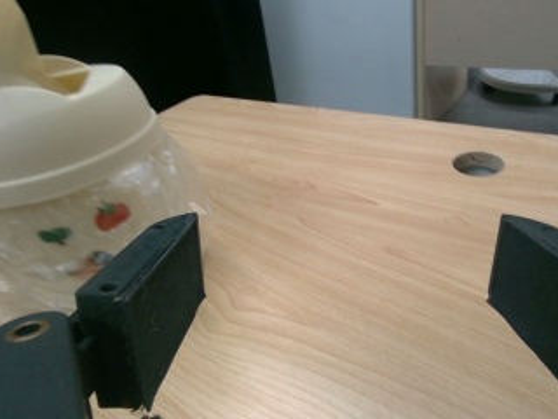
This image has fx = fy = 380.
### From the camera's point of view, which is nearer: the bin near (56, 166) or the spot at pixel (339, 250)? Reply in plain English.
Checking the bin near (56, 166) against the spot at pixel (339, 250), the one with less depth is the bin near (56, 166).

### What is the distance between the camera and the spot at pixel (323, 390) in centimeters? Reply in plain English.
The scene depth at the spot at pixel (323, 390) is 22.2 centimetres.

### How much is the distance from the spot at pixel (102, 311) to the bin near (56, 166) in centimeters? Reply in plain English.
The distance of the spot at pixel (102, 311) from the bin near (56, 166) is about 18.7 centimetres.

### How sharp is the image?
Slightly soft and grainy

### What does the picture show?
A gripper's dark jaws are over a light wood-grain tabletop, with a clear plastic container with a cream lid on the left and a round hole in the table on the right.

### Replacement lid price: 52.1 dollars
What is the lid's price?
The replacement lid costs 52.1 dollars.

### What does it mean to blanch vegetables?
Boil briefly, then chill in ice water

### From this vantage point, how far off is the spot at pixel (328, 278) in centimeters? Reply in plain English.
The camera sees the spot at pixel (328, 278) at a depth of 29.1 centimetres.

